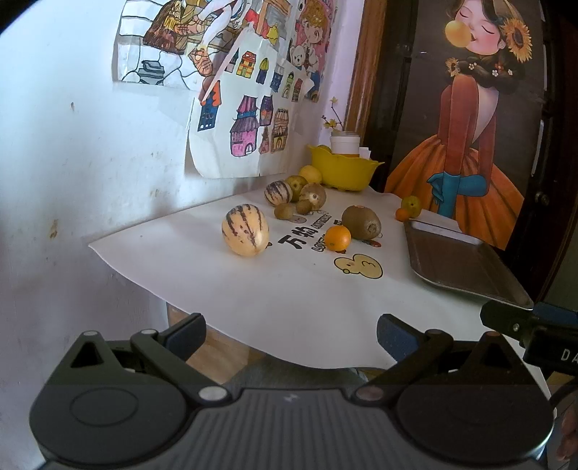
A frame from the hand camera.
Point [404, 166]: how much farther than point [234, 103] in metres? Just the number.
0.581
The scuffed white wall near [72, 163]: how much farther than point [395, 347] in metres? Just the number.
0.075
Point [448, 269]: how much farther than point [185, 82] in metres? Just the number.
0.083
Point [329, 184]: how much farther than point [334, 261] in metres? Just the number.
0.388
